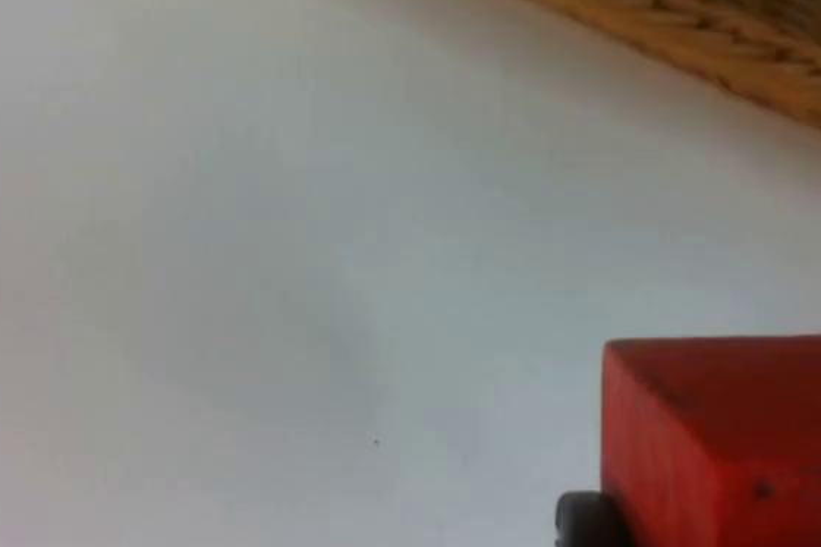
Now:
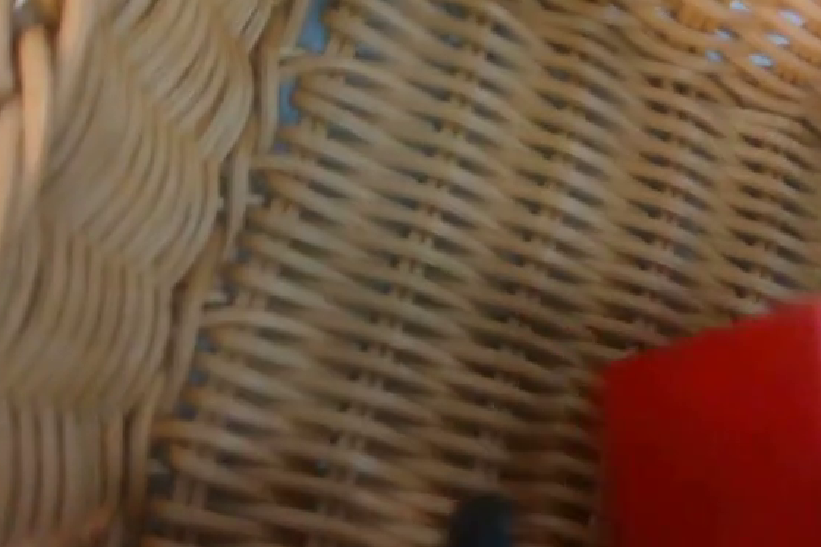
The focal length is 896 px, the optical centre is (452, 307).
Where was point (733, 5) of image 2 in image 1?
out of view
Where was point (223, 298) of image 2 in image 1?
out of view
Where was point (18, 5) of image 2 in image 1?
out of view
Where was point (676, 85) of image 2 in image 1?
out of view
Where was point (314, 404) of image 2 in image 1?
out of view
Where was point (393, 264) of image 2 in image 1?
out of view
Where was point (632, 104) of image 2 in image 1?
out of view
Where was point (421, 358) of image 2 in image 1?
out of view
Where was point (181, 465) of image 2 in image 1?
out of view
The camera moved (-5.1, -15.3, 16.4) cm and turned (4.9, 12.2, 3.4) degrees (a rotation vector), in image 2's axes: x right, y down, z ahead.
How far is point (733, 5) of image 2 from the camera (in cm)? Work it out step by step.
In image 1: out of view, so can't triangulate
Depth ≈ 17.3 cm
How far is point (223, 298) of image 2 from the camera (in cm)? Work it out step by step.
In image 1: out of view, so can't triangulate
Depth ≈ 14.3 cm
